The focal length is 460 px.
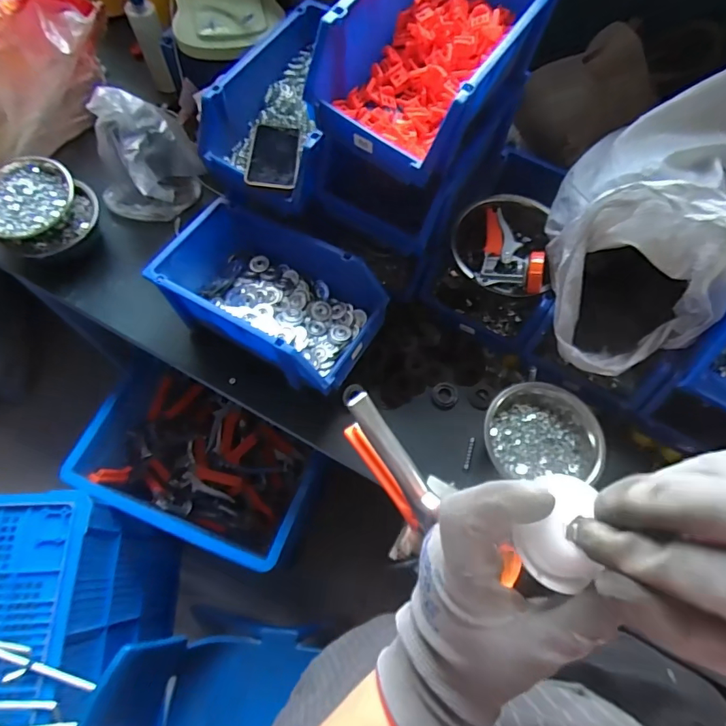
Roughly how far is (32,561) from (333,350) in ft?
2.027

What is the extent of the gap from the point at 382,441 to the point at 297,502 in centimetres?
59.8

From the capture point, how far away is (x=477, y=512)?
199 mm

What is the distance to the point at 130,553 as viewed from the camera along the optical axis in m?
0.991

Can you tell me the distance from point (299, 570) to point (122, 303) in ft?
2.838

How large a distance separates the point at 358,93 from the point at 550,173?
37.4 centimetres

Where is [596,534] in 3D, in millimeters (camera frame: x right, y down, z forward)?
(96, 70, 189)

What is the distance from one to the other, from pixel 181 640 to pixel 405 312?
70.0 centimetres

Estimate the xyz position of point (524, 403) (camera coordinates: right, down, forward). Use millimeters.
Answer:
(281, 71, 802)

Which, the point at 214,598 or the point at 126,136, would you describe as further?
the point at 214,598

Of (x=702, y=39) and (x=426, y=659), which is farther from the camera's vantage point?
(x=702, y=39)

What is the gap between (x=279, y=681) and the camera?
2.882 ft

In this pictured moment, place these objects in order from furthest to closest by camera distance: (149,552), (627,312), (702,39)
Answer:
(149,552), (702,39), (627,312)

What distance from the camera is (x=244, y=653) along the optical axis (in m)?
0.898

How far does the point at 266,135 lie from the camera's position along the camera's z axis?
781 mm

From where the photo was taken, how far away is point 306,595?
1318mm

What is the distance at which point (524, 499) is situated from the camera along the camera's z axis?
0.201 meters

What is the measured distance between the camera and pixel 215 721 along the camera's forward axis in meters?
0.874

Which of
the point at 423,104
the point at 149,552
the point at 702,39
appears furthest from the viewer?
the point at 149,552

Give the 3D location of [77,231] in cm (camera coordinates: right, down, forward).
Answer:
(-51.6, -23.8, 83.5)

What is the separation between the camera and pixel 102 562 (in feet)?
2.973

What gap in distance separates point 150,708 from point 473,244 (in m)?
0.962

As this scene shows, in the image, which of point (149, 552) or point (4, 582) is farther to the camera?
point (149, 552)
